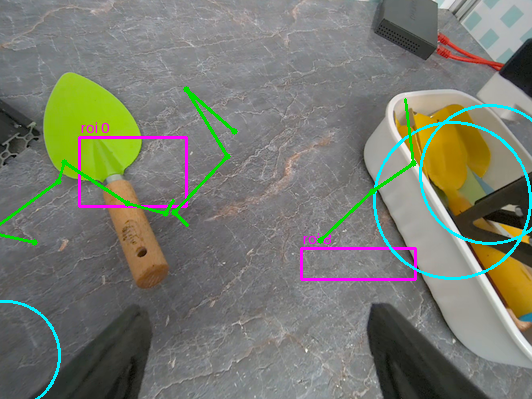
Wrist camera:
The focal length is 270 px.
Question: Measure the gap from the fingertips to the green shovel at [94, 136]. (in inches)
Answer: 8.6in.

